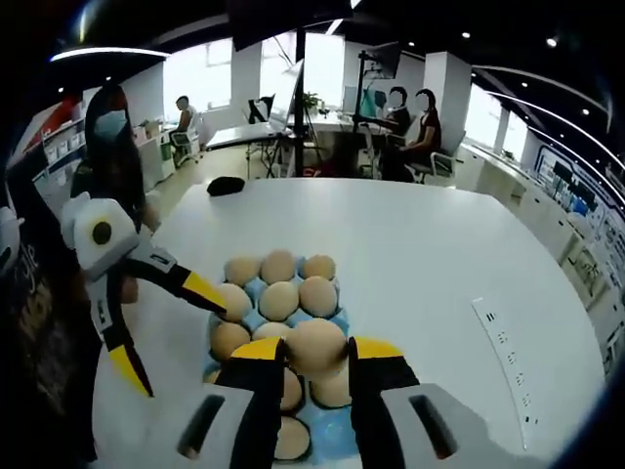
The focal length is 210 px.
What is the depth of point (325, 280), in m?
0.214
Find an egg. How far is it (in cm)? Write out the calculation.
Pixel: (317, 292)
Edges: (300, 297), (337, 297)
Apparent size = 337 − 300 = 37 px
Physical size ≈ 3.9 cm
Distance from the camera = focal length × physical size / apparent size = 210 × 3.9 / 37 = 22.1 cm
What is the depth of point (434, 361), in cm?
18.8
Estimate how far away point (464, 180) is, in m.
2.360
